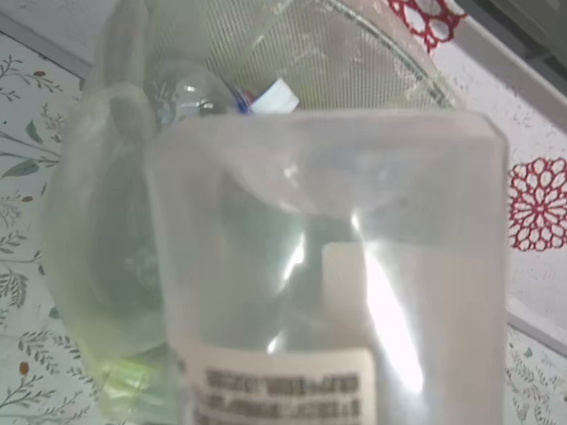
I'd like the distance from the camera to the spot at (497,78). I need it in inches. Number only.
19.4
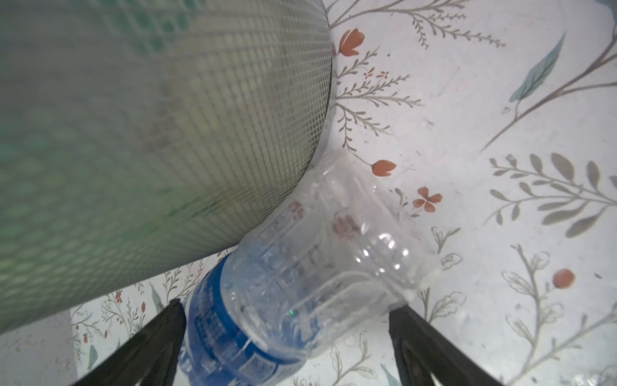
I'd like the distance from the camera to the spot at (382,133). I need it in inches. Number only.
4.6
